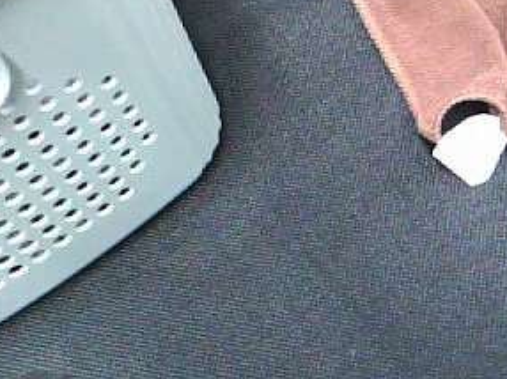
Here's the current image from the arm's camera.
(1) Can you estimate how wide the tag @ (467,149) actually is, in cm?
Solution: Approximately 3.0 centimeters
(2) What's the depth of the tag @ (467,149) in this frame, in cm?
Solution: Approximately 37.3 centimeters
